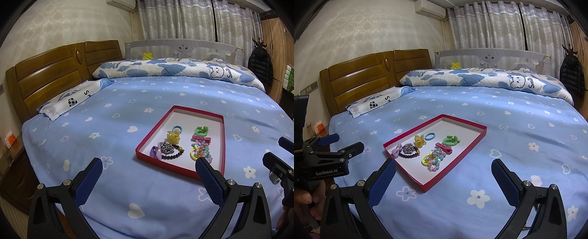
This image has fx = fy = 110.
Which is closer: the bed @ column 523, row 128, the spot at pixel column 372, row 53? bed @ column 523, row 128
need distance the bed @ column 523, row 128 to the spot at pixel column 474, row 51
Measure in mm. 1546
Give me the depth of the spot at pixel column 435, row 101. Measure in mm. 747
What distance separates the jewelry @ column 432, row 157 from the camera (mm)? 285
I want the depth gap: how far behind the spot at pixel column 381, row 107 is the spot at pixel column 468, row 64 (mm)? 782
